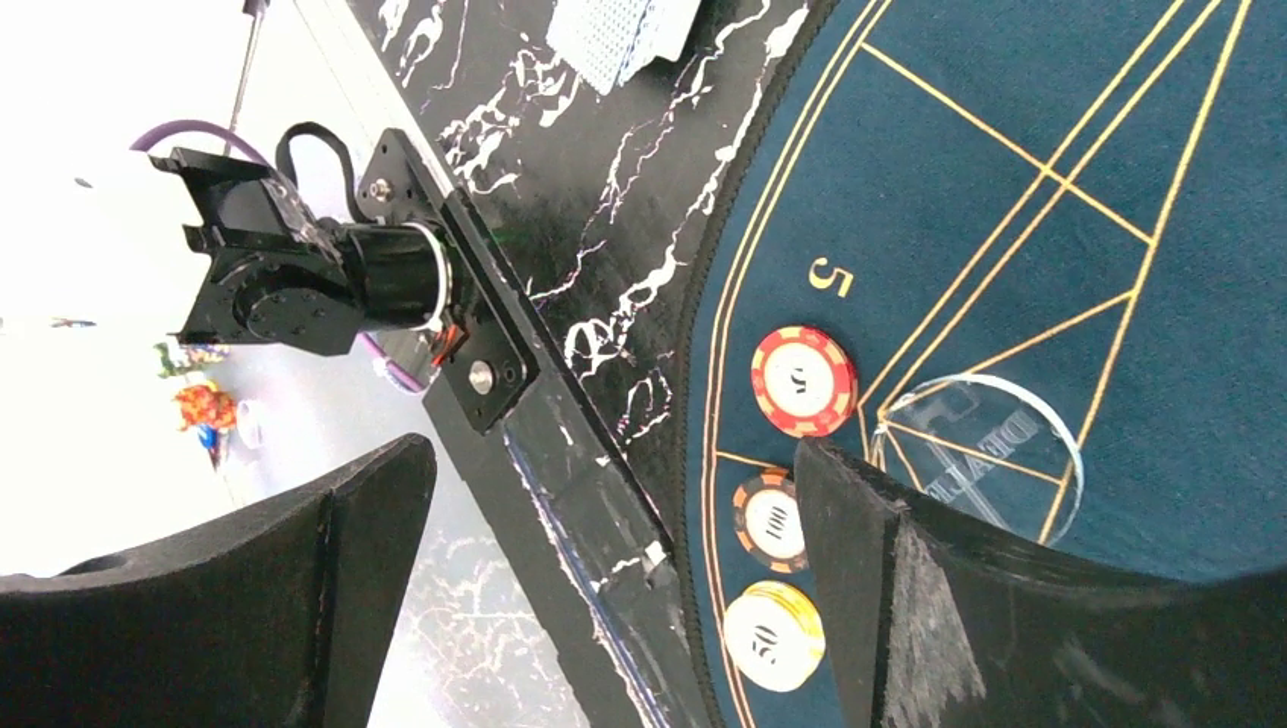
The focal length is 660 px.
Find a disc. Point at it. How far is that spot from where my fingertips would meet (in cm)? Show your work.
Where the fingertips would meet: pixel (609, 448), depth ≈ 14.9 cm
Disc: pixel (802, 367), depth ≈ 24.2 cm
Forward = object depth - fingertip depth = 24.2 - 14.9 = 9.3 cm
Right of the fingertips ≈ 6.6 cm
Down from the fingertips ≈ -1.9 cm
Total distance = sqrt(forward^2 + right^2 + down^2) = sqrt(9.3^2 + 6.6^2 + (-1.9)^2) = 11.6 cm
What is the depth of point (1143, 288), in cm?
18.2
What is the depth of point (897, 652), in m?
0.09
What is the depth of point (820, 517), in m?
0.13
